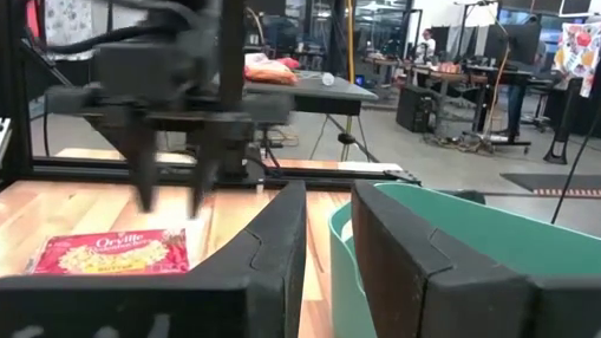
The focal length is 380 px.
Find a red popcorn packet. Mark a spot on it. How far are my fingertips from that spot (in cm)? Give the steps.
Where the fingertips would meet: pixel (332, 193), depth: about 10.9 cm
Red popcorn packet: pixel (148, 251), depth: about 47.3 cm
Forward = object depth - fingertip depth = 47.3 - 10.9 = 36.4 cm
Right of the fingertips: about -19.3 cm
Down from the fingertips: about 13.4 cm
Distance = sqrt(forward^2 + right^2 + down^2) = sqrt(36.4^2 + (-19.3)^2 + 13.4^2) = 43.3 cm
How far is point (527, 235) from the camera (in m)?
0.400
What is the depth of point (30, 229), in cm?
49.8
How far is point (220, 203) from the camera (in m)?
0.627
